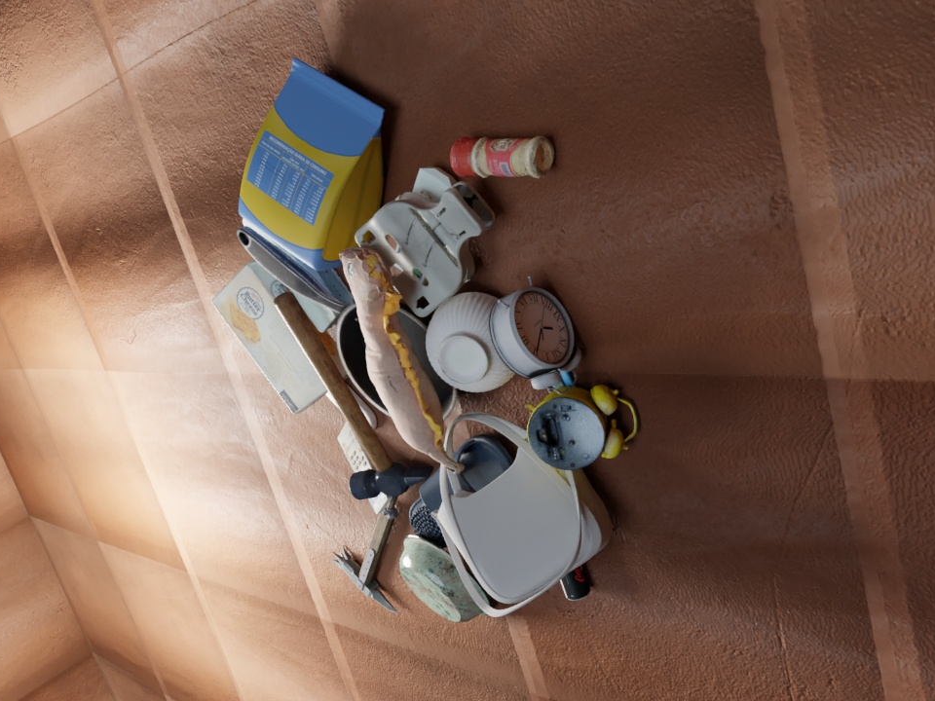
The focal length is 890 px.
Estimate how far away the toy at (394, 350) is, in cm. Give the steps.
Edges: (353, 247), (433, 460)
Physical span ~ 25.9 cm
Span in pixels = sqrt((433 - 353)**2 + (460 - 247)**2) = 228 px
Distance from the camera = focal length * physical span / span in pixels = 890 * 25.9 / 228 = 101.1 cm
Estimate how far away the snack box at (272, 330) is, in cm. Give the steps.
Edges: (239, 271), (327, 393)
Physical span ~ 21.3 cm
Span in pixels = sqrt((327 - 239)**2 + (393 - 271)**2) = 150 px
Distance from the camera = focal length * physical span / span in pixels = 890 * 21.3 / 150 = 126.4 cm
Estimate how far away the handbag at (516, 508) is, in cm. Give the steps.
Edges: (457, 417), (560, 583)
Physical span ~ 23.1 cm
Span in pixels = sqrt((560 - 457)**2 + (583 - 417)**2) = 195 px
Distance from the camera = focal length * physical span / span in pixels = 890 * 23.1 / 195 = 105.4 cm
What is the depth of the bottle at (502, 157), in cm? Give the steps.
Edges: (449, 157), (554, 157)
Physical span ~ 10.6 cm
Span in pixels = 554 - 449 = 105 px
Distance from the camera = focal length * physical span / span in pixels = 890 * 10.6 / 105 = 89.8 cm
